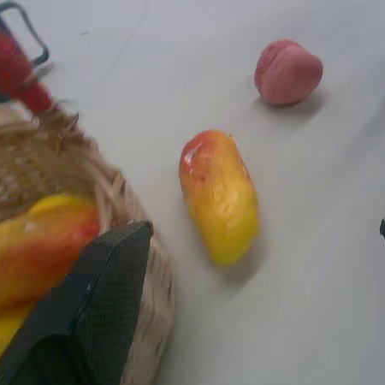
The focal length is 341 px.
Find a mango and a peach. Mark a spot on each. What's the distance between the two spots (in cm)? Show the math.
Mango: pixel (218, 195), depth ≈ 22.9 cm
Peach: pixel (288, 71), depth ≈ 30.8 cm
Gap in the image plane ≈ 13.1 cm
Depth gap = 30.8 − 22.9 = 7.9 cm
Total distance = √(gap in the image plane² + depth gap²) = √(13.1² + 7.9²) = 15.3 cm
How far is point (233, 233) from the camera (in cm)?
21.8
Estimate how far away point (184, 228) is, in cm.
26.7
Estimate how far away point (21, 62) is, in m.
0.15
